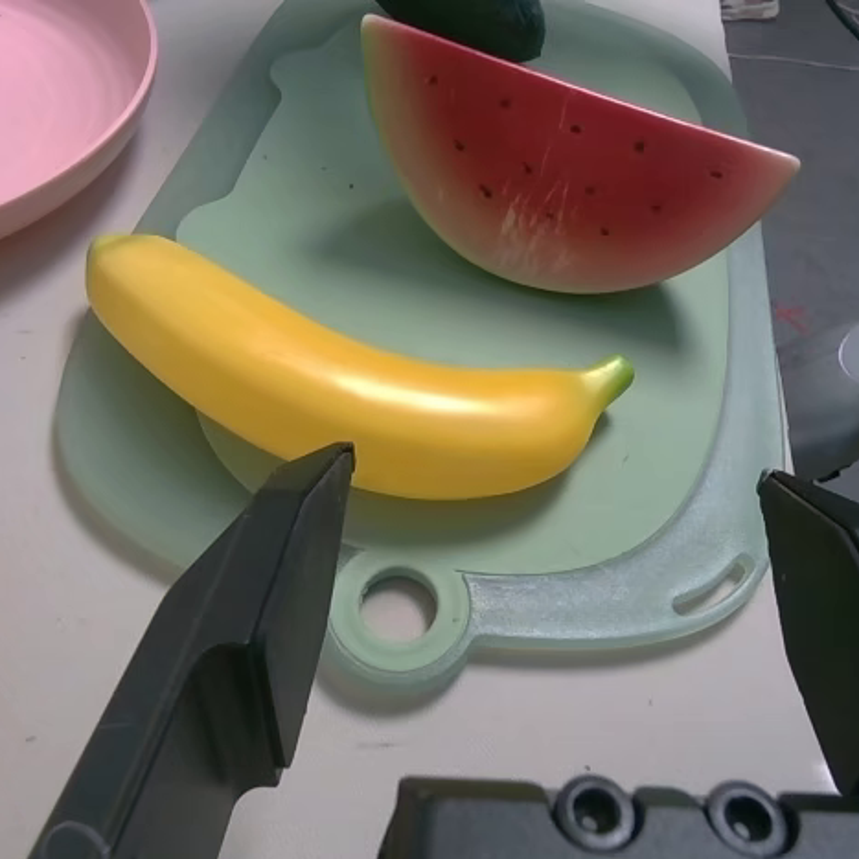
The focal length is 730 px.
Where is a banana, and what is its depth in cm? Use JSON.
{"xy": [348, 396], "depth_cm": 17.4}
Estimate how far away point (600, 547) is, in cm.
19.6
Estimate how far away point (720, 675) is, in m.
0.184
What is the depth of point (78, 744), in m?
0.155
